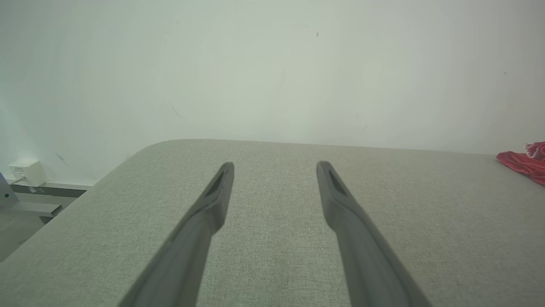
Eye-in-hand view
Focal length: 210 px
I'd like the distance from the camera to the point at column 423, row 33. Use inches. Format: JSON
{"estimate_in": 20.7}

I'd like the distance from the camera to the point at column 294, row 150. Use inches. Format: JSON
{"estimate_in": 17.7}

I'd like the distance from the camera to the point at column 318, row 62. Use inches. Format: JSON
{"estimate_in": 22.2}

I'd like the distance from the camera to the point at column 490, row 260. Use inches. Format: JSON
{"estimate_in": 8.8}

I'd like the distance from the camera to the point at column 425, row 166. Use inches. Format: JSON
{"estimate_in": 16.0}

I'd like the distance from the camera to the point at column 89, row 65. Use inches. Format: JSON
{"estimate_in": 22.6}

